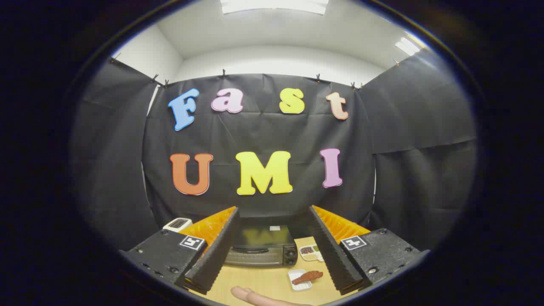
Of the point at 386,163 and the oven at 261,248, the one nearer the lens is the oven at 261,248.
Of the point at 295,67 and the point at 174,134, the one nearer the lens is the point at 174,134.
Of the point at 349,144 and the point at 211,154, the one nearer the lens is the point at 211,154.
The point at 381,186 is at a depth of 88.2cm.
